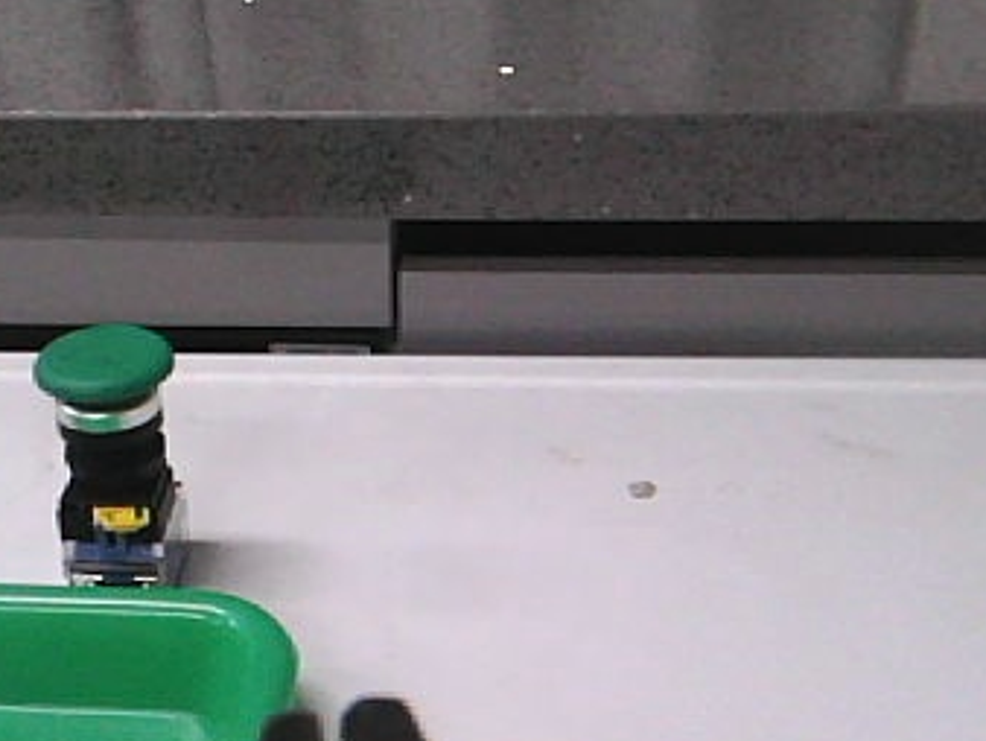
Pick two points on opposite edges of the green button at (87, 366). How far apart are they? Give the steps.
Actual size ~ 3.6 cm
Edge pixels: (36, 366), (170, 366)
Size in the image = 170 - 36 = 134 px
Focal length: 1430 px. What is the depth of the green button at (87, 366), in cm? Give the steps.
Depth = focal length * actual size / size in the image = 1430 * 3.6 / 134 = 38.4 cm
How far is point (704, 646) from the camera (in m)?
0.397
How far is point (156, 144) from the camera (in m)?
0.512
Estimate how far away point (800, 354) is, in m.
0.544
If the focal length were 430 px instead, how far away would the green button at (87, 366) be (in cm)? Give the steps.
Depth = focal length * actual size / size in the image = 430 * 3.6 / 134 = 11.6 cm
